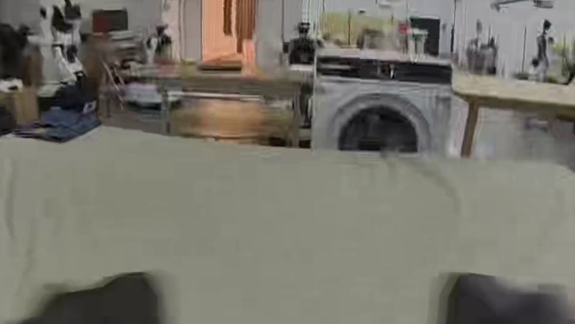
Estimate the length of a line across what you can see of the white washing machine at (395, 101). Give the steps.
Physical size ~ 57.7 cm
Edge pixels: (313, 98), (450, 104)
Size in the image = sqrt((450 - 313)**2 + (104 - 98)**2) = 137 px
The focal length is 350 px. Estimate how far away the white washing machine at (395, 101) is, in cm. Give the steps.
Depth = focal length * physical size / size in the image = 350 * 57.7 / 137 = 147.4 cm
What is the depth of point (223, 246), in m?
0.57
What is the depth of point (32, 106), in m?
2.68
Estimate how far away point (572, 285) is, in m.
0.43
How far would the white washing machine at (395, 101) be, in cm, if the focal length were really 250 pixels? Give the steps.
Depth = focal length * physical size / size in the image = 250 * 57.7 / 137 = 105.3 cm
